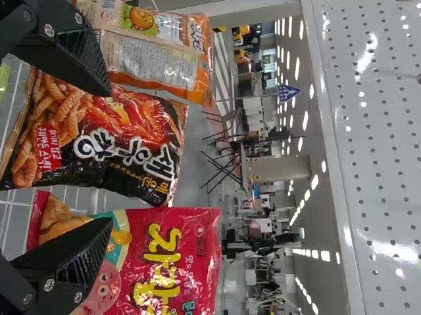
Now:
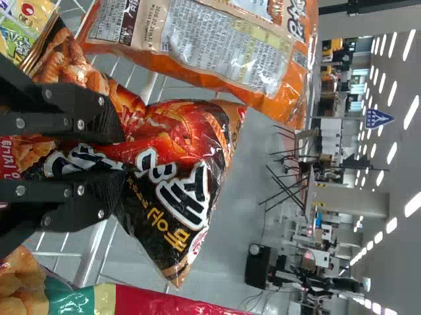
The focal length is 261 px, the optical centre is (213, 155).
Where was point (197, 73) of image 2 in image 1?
[144, 81]
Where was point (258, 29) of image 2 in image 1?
[176, 51]
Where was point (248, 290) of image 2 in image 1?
hidden
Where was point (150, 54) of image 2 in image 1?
[113, 73]
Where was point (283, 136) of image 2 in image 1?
[211, 120]
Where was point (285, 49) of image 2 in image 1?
[194, 60]
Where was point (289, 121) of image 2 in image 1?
[204, 102]
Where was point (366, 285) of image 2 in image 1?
[301, 234]
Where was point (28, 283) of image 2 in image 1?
[73, 217]
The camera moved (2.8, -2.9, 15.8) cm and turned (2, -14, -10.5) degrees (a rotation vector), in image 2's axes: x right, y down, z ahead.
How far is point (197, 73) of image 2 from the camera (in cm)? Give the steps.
Match in image 1: (144, 81)
Lens distortion: small
With the camera's turn undone = (144, 81) rotated by (-2, 14, 10.5) degrees = (222, 87)
Parallax in x = 222 - 197 = 25 px
Pixels from centre = 222 - 213 = 9 px
Depth = (focal length * move right - pixels from centre * move ahead) / parallax = (261 * 2.8 - 9 * 15.8) / 25 = (730.8 - 142.2) / 25 = 588.6 / 25 = 23.5 cm
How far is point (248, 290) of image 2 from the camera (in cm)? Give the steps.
Match in image 1: hidden, so can't triangulate
Depth: about 371.9 cm
